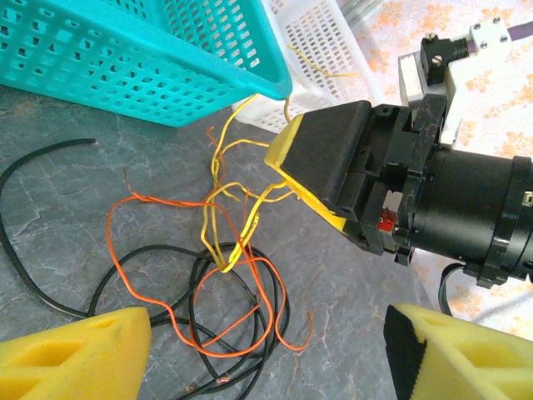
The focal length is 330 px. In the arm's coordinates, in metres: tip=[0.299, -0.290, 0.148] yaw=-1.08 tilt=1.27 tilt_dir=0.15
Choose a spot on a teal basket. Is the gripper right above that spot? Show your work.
Teal basket: at (222, 37)
Spot straight below the gripper: (82, 381)
Error right in the picture ≈ 0.005 m
Error up in the picture ≈ 0.267 m
Picture right, in the arm's axes = (cos(yaw), sin(yaw)) = (cos(-1.08), sin(-1.08)) = (0.471, -0.882)
Picture up, in the arm's axes = (-sin(yaw), cos(yaw)) = (0.882, 0.471)
Move = error right × picture right + error up × picture up = 0.005 × (0.471, -0.882) + 0.267 × (0.882, 0.471) = (0.238, 0.121) m
Target = tip + move = (0.299, -0.290) + (0.238, 0.121) = (0.537, -0.169) m
Distance to move = √(0.238² + 0.121²) = 0.267 m
Lined up (within 0.02 m)? 0.267 ≥ 0.02, so no
